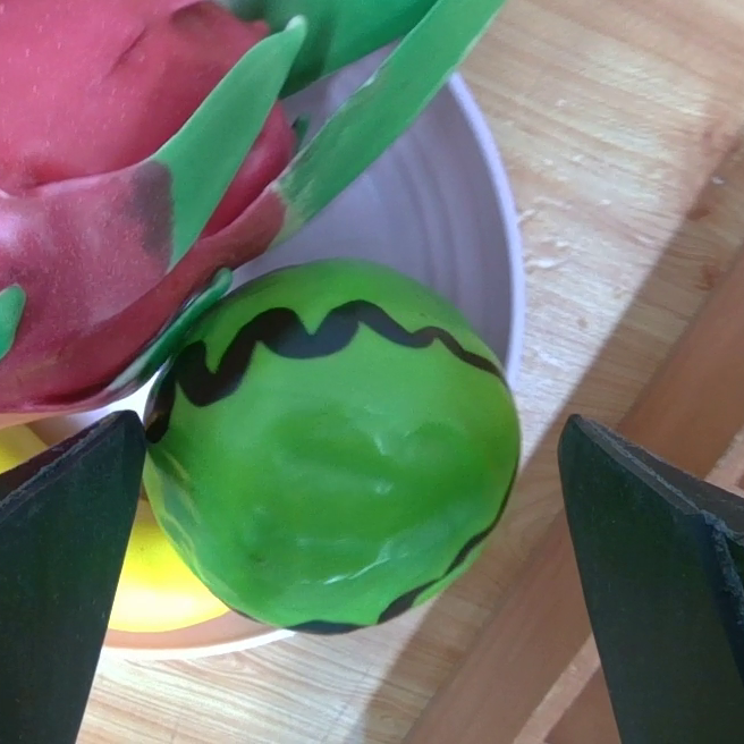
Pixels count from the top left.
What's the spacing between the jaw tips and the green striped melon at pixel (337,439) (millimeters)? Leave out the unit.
15
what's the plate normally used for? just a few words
holding or serving food
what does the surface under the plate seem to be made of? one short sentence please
it seems to be made of light-coloured wood or something with a wood-grain finish.
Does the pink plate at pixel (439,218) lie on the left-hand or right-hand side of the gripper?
right
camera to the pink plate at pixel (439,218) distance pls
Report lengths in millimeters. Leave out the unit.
188
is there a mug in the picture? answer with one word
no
